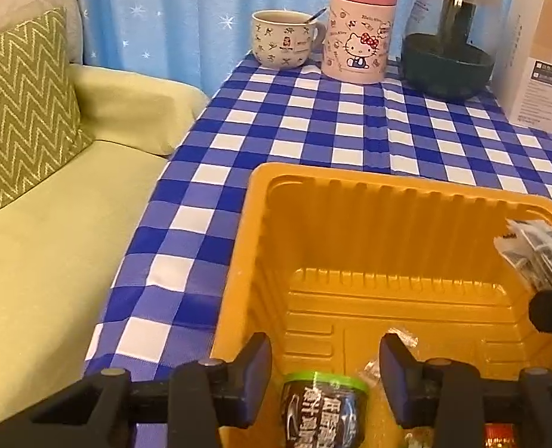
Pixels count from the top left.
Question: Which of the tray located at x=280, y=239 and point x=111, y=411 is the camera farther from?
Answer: tray located at x=280, y=239

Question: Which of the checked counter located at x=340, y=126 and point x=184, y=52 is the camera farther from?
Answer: point x=184, y=52

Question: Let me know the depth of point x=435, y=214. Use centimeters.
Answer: 27.6

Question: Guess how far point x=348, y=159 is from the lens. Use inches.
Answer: 15.9

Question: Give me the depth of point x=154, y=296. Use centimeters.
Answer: 28.0

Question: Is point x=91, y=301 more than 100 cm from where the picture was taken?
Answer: no

